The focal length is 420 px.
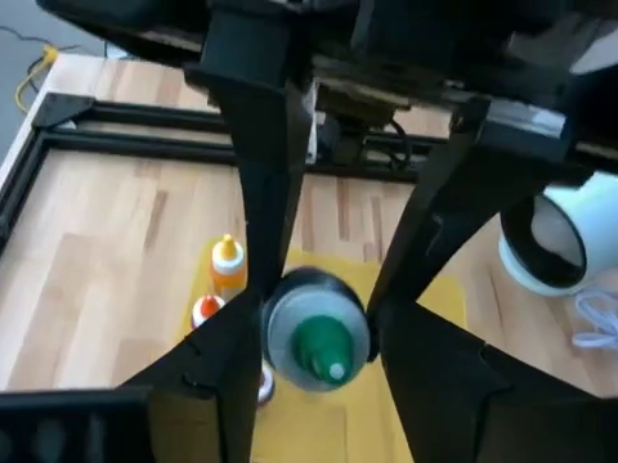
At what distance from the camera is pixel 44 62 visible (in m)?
1.750

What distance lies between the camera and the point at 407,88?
117mm

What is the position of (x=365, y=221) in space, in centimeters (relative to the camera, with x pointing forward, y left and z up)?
(51.3, -6.8, 1.2)

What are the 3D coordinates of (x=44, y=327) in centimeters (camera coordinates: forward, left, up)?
(38.3, 25.3, -9.2)

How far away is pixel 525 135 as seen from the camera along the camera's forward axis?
10.1cm

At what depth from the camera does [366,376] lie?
0.411m

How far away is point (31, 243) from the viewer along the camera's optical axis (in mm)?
425

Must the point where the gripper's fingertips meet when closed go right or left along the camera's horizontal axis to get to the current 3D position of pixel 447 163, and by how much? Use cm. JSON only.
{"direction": "right", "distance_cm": 3.1}

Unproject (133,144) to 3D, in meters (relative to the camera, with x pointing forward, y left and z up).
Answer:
(0.499, 0.215, 0.106)

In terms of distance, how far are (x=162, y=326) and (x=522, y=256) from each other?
0.384 metres

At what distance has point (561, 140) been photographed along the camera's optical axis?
0.334ft

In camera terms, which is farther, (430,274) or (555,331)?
(555,331)

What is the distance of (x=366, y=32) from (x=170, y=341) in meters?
0.367

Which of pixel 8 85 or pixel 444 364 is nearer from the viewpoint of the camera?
pixel 444 364

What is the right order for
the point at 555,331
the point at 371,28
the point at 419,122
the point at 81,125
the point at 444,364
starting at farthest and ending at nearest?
the point at 419,122 → the point at 81,125 → the point at 555,331 → the point at 371,28 → the point at 444,364

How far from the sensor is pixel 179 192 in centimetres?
49.0

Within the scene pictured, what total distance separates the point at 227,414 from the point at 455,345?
0.042 metres

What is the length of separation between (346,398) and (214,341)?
356mm

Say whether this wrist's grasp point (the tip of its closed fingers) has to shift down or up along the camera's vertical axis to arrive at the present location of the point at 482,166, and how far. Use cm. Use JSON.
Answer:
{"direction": "up", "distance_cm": 3.5}

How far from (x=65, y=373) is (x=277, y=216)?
0.351 meters

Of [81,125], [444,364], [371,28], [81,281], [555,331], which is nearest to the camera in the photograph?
[444,364]

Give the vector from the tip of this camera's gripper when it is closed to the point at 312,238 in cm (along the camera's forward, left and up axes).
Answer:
(37.7, 0.1, 1.2)

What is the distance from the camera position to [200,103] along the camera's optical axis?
1.865 feet

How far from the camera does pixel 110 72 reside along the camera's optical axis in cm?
57.0

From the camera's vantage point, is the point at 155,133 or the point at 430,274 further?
the point at 155,133

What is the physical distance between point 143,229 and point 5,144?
1.453 meters

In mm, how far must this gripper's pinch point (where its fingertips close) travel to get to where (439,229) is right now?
37
